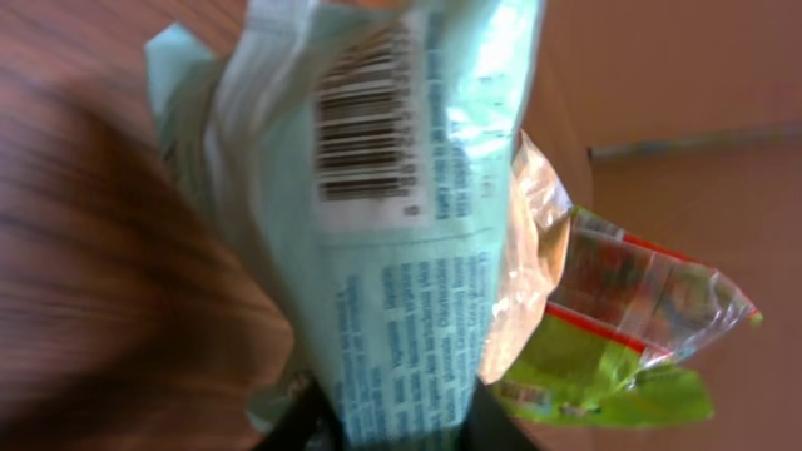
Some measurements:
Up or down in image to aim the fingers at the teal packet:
up
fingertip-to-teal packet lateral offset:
left: 0.4 in
